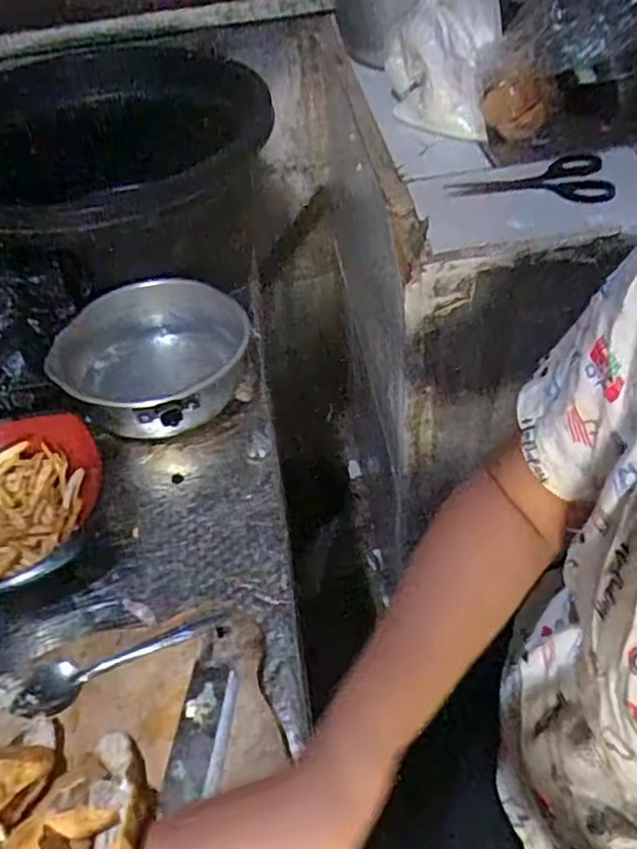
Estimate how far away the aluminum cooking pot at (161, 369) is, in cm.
71.2
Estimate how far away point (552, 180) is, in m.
0.643
